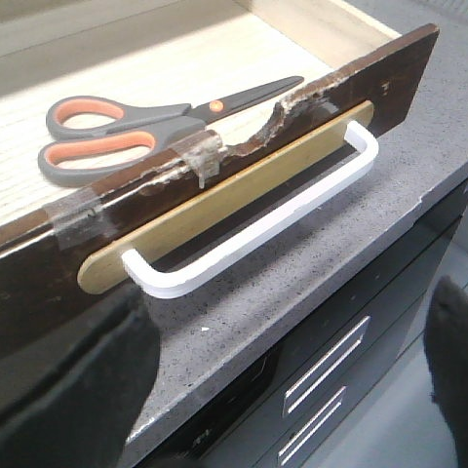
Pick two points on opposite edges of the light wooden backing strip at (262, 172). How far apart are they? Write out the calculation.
Real size ≈ 19.5 cm
Edges: (79, 284), (372, 106)
Apparent size = √((372 − 79)² + (284 − 106)²) = 343 px
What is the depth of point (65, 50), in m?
0.366
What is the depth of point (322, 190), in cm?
25.9
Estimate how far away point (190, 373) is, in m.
0.338
